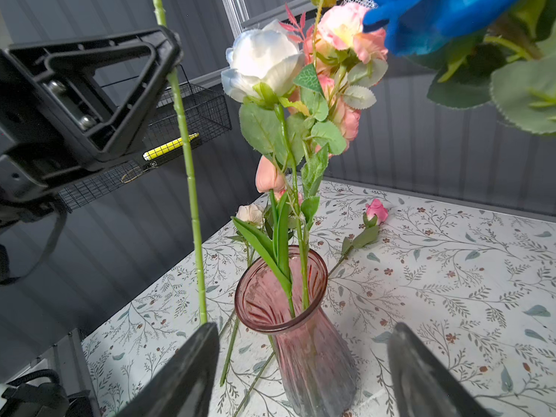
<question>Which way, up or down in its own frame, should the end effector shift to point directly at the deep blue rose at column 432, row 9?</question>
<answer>Go up.</answer>
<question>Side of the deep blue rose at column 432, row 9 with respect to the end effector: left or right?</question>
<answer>Right!</answer>
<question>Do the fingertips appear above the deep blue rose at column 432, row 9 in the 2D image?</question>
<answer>Nope.</answer>
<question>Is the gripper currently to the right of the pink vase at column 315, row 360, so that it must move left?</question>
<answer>Nope.</answer>
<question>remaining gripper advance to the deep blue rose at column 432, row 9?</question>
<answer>Still 2.2 inches.</answer>
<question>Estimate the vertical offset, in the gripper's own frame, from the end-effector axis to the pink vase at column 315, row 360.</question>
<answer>Shift 7.5 inches down.</answer>
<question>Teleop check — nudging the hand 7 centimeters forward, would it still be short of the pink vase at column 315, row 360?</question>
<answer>Yep.</answer>
